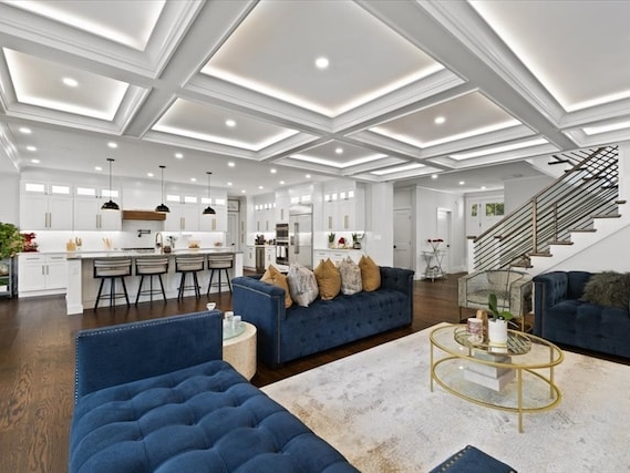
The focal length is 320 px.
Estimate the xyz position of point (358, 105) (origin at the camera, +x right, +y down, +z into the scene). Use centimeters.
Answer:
(52, -155, 372)

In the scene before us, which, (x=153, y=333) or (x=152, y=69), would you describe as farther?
(x=152, y=69)

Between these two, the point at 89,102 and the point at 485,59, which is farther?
the point at 89,102

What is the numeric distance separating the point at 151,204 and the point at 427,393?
27.1ft

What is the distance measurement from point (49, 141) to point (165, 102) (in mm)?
3141

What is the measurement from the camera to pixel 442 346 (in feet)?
7.93

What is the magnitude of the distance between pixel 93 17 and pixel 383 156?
15.6 feet

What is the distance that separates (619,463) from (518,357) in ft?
2.95

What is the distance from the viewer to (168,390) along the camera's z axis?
1.65 m

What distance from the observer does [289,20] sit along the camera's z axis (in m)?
2.28

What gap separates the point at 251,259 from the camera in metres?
11.5

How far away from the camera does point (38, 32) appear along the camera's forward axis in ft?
7.62

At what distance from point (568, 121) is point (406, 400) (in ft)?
12.7

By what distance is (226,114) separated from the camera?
4093 mm

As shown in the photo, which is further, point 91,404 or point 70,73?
point 70,73

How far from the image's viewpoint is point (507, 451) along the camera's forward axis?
1829 mm

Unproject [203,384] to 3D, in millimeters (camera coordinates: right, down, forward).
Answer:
(-592, 790, 1707)

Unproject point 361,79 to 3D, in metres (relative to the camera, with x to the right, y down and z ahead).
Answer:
(0.47, -1.56, 3.11)

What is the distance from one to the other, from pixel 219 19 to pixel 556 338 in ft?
14.7

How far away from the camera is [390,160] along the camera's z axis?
602 centimetres

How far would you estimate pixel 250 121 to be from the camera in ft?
14.1

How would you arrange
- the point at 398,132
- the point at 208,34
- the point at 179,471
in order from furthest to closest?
1. the point at 398,132
2. the point at 208,34
3. the point at 179,471

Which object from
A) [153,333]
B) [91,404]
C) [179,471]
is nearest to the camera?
[179,471]
